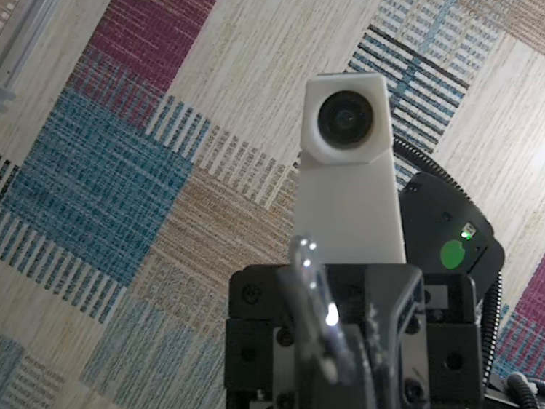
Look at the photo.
**the depth at the point at (33, 379), in centimeters?**
70 cm

**What's the distance to the point at (430, 15) from the camera position, in centimeters?**
67 cm

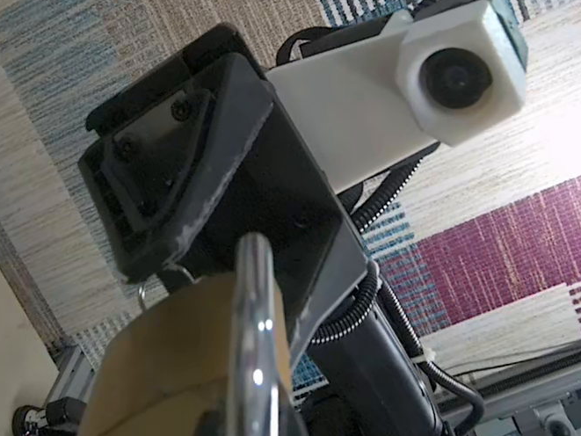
**the depth at the point at (518, 98), in centimeters?**
19 cm

**What's the distance to the point at (301, 270) from the camera position, in centimeters?**
20 cm

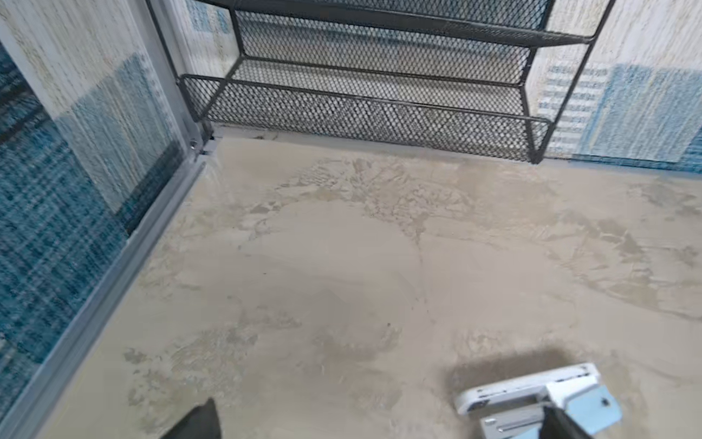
**the depth at the point at (333, 381), in centimeters?**
28 cm

**What's the distance to the point at (159, 400) from the camera position, in centimeters?**
27 cm

